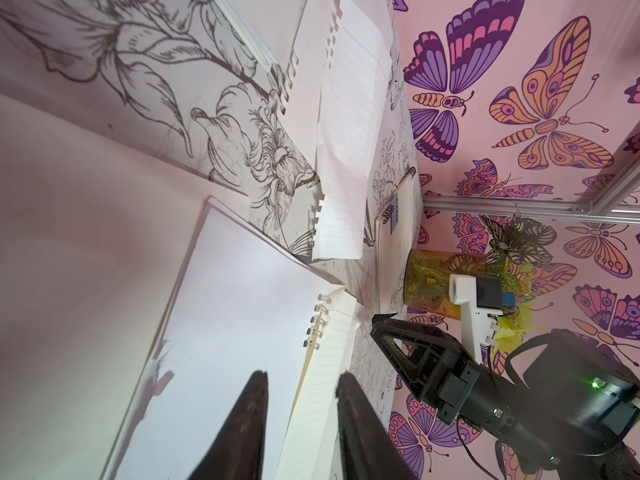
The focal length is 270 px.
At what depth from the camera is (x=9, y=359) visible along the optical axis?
74 millimetres

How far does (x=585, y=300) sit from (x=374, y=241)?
0.630m

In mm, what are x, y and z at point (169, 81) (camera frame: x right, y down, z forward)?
(-63, -61, 107)

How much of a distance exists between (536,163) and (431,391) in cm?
59.1

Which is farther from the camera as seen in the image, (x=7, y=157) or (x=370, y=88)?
(x=370, y=88)

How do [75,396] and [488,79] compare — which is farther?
[488,79]

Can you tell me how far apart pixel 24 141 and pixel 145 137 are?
0.036 metres

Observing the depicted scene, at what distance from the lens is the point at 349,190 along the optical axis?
28.3cm

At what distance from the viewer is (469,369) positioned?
0.277m

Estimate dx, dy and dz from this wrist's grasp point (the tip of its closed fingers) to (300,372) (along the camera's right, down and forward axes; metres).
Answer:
(-0.013, 0.058, 0.138)

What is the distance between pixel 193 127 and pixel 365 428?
127 mm

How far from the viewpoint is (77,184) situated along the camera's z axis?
84mm

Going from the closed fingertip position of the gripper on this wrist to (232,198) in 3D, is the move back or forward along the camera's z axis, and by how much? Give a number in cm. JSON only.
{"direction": "forward", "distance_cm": 4.7}

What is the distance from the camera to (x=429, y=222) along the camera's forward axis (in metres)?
0.886

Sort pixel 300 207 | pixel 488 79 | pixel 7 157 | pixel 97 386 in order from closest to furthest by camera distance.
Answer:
pixel 7 157 → pixel 97 386 → pixel 300 207 → pixel 488 79

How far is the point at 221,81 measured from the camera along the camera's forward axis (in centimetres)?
13.1

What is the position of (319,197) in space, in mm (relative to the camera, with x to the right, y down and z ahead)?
(-2, -35, 236)

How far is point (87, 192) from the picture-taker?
0.284 ft

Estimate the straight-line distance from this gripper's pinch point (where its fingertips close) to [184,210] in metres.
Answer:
0.085

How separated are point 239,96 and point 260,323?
13.0cm

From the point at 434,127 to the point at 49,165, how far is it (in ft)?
2.125

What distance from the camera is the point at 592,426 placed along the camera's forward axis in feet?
0.836

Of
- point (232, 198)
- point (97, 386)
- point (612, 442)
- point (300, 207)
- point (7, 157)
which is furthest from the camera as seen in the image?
point (612, 442)

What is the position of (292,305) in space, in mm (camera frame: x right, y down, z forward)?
(-23, 48, 211)

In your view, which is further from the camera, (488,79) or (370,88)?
(488,79)

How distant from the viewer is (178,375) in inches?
4.96

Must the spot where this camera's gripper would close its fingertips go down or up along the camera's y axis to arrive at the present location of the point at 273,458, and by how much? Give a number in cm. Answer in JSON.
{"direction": "down", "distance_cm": 11.0}
